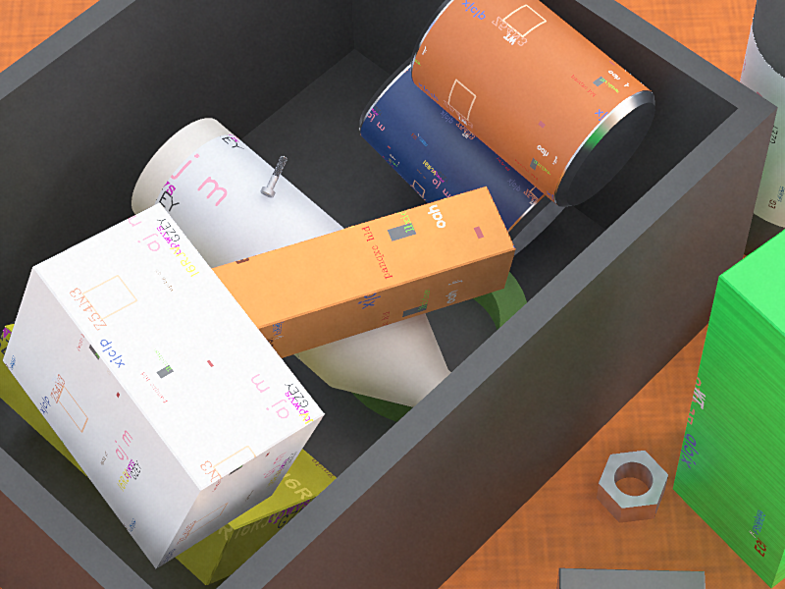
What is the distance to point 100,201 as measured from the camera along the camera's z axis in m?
1.076

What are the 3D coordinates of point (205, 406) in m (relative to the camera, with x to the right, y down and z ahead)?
(-0.078, 0.047, 0.799)

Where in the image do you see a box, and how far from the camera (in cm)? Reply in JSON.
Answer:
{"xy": [158, 383], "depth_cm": 79.7}

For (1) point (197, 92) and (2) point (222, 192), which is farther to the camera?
(1) point (197, 92)

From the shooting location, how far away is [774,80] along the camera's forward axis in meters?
0.980

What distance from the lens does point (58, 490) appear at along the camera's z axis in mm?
1020

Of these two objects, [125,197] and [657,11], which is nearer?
[125,197]

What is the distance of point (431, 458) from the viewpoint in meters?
0.866

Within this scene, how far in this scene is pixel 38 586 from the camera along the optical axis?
0.912m

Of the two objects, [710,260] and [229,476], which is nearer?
[229,476]

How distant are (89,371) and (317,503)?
0.370 ft

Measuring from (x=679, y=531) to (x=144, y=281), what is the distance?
341mm

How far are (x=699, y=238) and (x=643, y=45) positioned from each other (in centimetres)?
10.1

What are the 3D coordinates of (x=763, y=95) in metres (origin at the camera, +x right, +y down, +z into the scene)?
(0.193, -0.103, 0.996)

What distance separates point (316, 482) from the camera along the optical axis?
0.976 meters

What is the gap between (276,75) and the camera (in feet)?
3.733

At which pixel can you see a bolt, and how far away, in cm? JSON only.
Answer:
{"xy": [274, 179], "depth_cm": 99.6}

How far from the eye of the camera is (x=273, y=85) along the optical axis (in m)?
1.142

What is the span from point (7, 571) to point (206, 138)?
248mm
